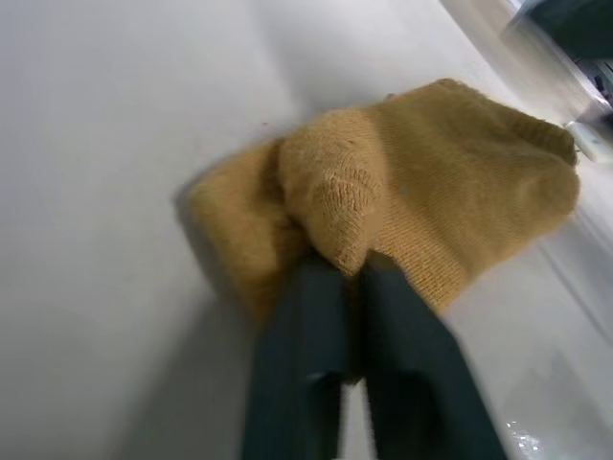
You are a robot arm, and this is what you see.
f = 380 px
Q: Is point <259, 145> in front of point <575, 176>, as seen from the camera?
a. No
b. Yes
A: b. Yes
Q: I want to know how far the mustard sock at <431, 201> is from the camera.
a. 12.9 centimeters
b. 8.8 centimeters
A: a. 12.9 centimeters
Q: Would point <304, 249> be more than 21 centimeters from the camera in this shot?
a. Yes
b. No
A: b. No
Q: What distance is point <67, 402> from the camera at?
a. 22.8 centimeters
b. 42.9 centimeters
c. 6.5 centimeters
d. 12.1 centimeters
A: c. 6.5 centimeters
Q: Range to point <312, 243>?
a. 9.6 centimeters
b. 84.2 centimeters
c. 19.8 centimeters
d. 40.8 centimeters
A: a. 9.6 centimeters
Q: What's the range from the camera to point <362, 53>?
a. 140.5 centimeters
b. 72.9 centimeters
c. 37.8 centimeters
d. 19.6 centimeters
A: d. 19.6 centimeters
